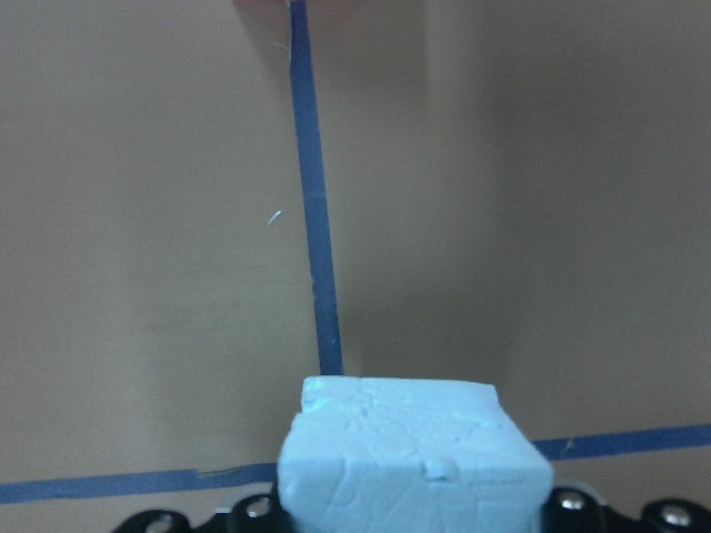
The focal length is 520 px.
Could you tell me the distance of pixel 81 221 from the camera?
224 millimetres

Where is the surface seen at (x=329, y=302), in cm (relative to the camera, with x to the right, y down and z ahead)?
(-1.3, 1.5, 22.4)

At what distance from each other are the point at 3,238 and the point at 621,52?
27.5cm

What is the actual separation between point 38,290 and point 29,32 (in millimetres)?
110

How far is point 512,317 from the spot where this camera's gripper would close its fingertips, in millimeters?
90

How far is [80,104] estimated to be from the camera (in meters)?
0.220

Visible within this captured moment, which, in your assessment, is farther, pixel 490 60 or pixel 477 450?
pixel 490 60

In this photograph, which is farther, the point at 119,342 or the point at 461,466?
the point at 119,342

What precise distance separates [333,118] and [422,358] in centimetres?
11.0

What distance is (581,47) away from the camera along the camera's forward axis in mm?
213

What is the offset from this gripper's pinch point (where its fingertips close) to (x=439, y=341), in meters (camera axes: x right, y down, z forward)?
(0.023, -0.026, 0.064)

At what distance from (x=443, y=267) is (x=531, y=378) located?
2.44 inches

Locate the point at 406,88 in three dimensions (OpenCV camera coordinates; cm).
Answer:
(2.0, -7.6, 21.6)

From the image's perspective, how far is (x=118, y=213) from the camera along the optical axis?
22.3cm

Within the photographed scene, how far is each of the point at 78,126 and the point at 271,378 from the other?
13.7 cm

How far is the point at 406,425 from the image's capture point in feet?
0.419

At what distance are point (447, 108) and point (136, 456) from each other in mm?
205

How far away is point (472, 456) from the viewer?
11.3 cm

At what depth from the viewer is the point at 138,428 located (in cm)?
22.9

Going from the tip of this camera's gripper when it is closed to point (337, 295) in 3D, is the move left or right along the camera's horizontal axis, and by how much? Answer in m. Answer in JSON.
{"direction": "left", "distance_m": 0.022}

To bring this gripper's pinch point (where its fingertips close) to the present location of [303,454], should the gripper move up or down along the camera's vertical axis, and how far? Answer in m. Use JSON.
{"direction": "up", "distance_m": 0.017}

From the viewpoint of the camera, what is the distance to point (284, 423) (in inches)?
8.96

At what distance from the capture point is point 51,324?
227 millimetres

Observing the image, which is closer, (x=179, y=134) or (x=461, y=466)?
(x=461, y=466)

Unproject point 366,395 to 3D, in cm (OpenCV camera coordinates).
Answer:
(0.2, 3.6, 14.4)
